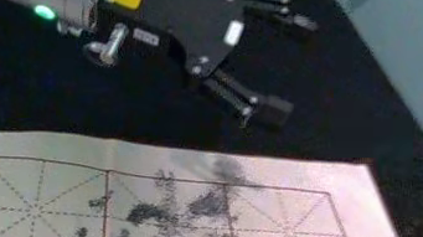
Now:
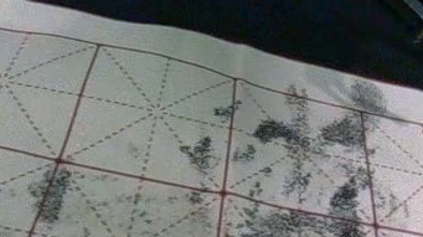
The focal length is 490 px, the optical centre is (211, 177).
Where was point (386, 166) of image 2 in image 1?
[248, 229]
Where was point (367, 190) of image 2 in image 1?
out of view
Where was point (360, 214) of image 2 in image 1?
out of view
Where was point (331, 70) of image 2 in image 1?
[194, 151]
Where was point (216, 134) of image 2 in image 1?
[92, 224]
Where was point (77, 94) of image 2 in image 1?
out of view
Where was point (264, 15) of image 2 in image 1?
[132, 110]
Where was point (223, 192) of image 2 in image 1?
out of view
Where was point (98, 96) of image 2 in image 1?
out of view
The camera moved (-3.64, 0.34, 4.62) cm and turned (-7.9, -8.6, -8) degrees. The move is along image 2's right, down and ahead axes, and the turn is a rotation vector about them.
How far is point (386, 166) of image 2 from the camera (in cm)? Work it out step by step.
Same point in image 1: (248, 229)
Lens distortion: small
With the camera's turn undone = (248, 229) rotated by (7.9, 8.6, 8) degrees = (320, 172)
Disparity in x = 320 - 386 = -66 px
Pixels from centre = 320 - 211 = 109 px
Depth = (focal length × move right - pixels from centre × move ahead) / disparity = (490 × (-3.64) - 109 × 4.62) / (-66) = (-1783.6 - 503.58) / (-66) = -2287.18 / (-66) = 34.7 cm
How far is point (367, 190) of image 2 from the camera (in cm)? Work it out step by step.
Same point in image 1: out of view, so can't triangulate
Depth ≈ 32.1 cm
